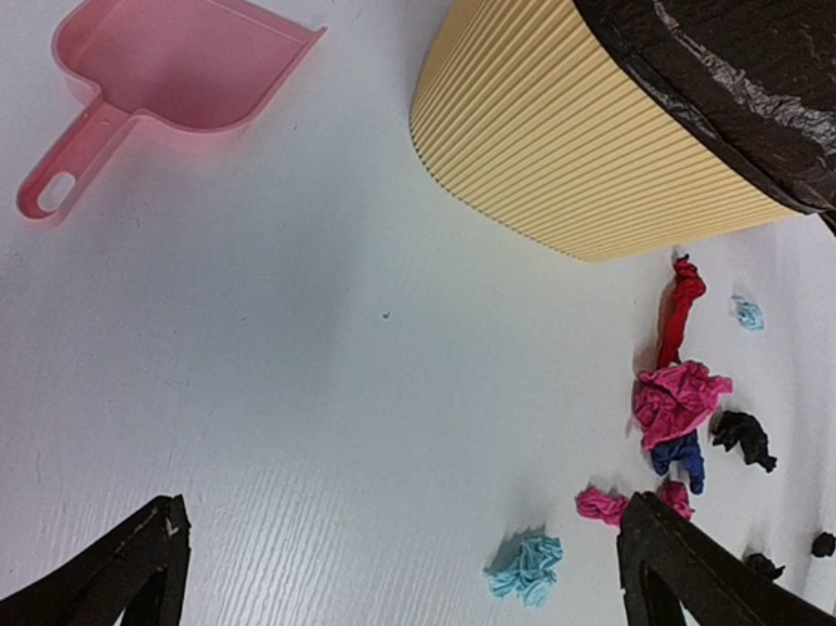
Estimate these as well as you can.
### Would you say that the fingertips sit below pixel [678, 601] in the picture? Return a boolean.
False

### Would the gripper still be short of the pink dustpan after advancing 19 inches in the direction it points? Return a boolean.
False

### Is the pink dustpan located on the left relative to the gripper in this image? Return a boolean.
True

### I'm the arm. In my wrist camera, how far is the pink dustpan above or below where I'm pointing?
3.8 inches up

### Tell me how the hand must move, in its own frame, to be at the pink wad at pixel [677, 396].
7.7 inches right, then 5.1 inches down, then 7.5 inches forward

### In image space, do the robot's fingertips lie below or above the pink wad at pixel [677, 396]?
Below

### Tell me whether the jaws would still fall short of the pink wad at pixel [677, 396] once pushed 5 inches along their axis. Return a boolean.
True

